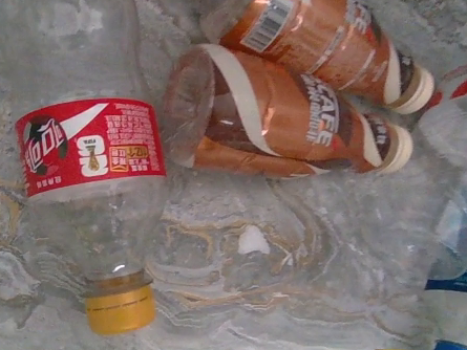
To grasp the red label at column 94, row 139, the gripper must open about 31 millimetres.
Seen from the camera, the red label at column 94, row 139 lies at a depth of 156 millimetres.
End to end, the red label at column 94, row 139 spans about 56 millimetres.
